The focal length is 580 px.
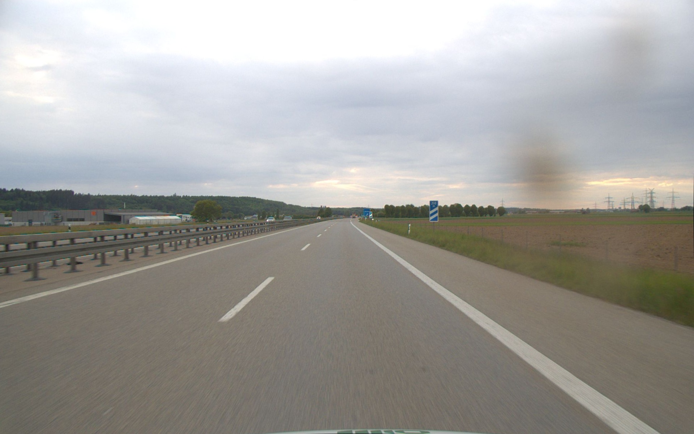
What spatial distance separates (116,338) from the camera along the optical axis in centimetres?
739

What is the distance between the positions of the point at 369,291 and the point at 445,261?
8.80m

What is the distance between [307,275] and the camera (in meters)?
15.5

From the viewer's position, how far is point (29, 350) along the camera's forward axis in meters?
6.65

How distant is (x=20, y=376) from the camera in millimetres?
5578

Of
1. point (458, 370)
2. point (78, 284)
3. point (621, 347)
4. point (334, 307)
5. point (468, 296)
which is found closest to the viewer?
point (458, 370)

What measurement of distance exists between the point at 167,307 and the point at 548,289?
8.08m

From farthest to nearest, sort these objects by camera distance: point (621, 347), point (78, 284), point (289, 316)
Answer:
point (78, 284) > point (289, 316) > point (621, 347)

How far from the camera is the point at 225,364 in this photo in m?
6.08

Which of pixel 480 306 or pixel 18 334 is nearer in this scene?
pixel 18 334

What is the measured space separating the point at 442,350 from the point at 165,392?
10.4ft

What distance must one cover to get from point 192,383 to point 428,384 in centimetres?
221

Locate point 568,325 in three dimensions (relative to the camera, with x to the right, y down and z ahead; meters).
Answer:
(3.15, 1.55, 8.52)

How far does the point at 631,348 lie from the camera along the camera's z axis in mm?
7111

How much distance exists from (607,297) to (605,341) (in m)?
4.33

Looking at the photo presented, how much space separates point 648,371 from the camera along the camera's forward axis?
19.7 feet

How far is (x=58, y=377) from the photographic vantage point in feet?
18.3

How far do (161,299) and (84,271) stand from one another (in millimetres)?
7043

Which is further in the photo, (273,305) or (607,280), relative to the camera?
(607,280)

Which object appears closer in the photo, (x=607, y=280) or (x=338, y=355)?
(x=338, y=355)

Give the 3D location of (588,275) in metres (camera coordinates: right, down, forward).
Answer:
(5.24, 1.31, 12.93)

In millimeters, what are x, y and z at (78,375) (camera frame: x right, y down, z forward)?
(-2681, 1515, 5721)

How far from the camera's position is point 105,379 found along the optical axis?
5.48m
